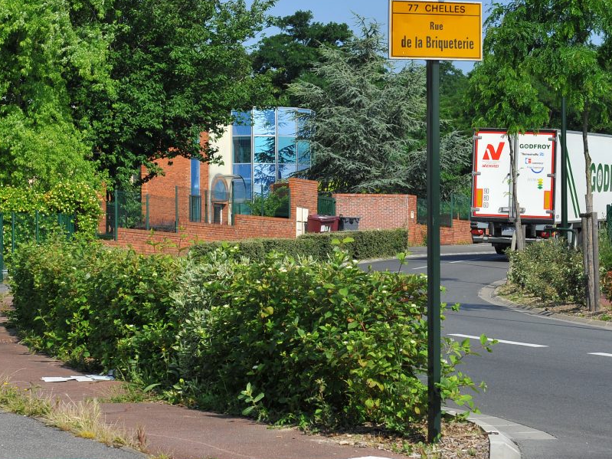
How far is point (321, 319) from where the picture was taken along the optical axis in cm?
865

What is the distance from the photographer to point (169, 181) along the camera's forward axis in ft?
193

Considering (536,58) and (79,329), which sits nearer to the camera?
(79,329)

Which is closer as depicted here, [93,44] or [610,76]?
[610,76]

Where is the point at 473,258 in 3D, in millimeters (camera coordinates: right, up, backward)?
(6337, -1098, -45241)

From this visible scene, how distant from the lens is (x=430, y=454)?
25.9 feet

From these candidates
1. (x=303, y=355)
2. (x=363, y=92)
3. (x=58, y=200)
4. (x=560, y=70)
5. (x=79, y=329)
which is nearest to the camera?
(x=303, y=355)

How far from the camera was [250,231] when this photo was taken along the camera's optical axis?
46745mm

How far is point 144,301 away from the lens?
37.8 feet

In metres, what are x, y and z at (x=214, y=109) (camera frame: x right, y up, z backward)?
(-3.15, 4.09, -40.66)

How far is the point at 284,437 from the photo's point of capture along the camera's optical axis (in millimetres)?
8473

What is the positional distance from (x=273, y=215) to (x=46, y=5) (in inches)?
887

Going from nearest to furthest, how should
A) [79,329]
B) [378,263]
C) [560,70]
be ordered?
1. [79,329]
2. [560,70]
3. [378,263]

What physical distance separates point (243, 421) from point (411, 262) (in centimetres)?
3119

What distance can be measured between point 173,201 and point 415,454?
110 ft

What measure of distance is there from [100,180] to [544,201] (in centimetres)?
1455

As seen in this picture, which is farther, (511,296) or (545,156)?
(545,156)

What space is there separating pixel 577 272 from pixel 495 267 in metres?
16.0

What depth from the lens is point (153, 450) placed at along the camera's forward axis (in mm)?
7863

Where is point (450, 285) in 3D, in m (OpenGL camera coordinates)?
(3.64, -1.41, -30.12)

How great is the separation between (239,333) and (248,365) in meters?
0.30

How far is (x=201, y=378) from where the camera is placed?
33.4ft

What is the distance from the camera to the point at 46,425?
8.94 m
